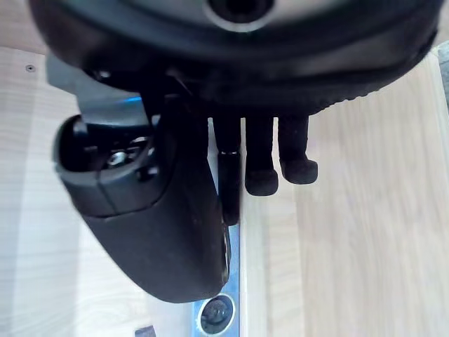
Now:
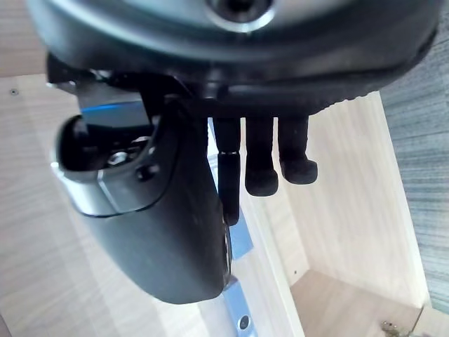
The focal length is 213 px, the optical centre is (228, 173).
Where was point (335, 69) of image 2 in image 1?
on the gripper
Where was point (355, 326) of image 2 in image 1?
out of view
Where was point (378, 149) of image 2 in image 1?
out of view
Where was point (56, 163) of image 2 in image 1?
on the gripper
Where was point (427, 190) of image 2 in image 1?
out of view
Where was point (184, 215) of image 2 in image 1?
on the gripper
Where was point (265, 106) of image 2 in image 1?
on the gripper
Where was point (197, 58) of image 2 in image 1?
on the gripper
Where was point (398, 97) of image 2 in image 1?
out of view
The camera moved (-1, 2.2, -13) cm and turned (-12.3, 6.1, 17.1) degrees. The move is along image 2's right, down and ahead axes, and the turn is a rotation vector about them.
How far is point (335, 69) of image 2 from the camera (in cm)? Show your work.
Same point in image 1: it moves with the camera, so can't triangulate
Depth ≈ 4.9 cm
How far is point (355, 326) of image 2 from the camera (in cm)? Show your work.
Same point in image 1: out of view, so can't triangulate
Depth ≈ 55.4 cm
